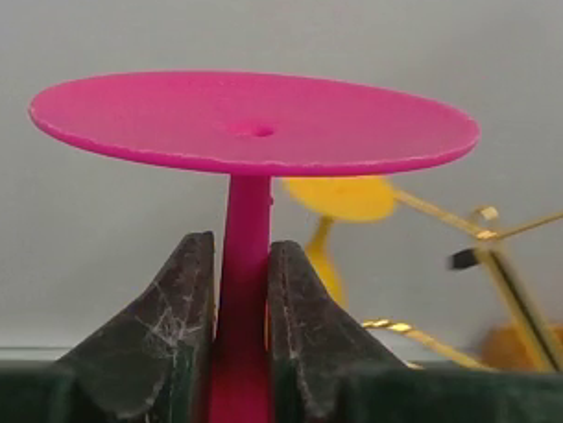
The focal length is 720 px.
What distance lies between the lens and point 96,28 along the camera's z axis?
1.616 feet

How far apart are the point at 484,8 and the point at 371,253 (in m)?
0.250

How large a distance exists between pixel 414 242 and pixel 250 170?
1.969 feet

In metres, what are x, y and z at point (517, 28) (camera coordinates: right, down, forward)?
(0.184, -0.143, 0.566)

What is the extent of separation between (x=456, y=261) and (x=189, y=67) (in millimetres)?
235

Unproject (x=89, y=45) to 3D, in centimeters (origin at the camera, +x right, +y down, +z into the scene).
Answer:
(-13.5, -11.7, 49.9)

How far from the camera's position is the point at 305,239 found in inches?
26.13

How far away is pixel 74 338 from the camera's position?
2.216 ft

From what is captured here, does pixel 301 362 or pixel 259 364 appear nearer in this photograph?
pixel 301 362

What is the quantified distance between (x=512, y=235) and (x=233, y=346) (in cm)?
62.2

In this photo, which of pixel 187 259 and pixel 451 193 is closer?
pixel 187 259

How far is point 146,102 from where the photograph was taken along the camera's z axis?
0.445 feet

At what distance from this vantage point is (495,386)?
0.118 ft

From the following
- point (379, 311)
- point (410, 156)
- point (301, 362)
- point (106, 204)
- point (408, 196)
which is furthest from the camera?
point (379, 311)

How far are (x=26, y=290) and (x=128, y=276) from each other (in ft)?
0.293

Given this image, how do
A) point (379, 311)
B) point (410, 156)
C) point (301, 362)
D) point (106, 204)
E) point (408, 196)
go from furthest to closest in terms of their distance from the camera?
1. point (379, 311)
2. point (408, 196)
3. point (106, 204)
4. point (410, 156)
5. point (301, 362)

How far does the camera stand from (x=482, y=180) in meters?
0.660

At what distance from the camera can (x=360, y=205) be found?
1.459 feet

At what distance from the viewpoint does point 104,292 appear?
2.131ft

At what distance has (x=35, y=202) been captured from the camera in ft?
1.879

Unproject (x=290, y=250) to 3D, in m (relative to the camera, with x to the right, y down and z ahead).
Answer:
(0.002, 0.007, 0.136)

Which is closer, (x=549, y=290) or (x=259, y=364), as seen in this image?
(x=259, y=364)

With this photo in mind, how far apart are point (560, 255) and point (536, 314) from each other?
35.4cm
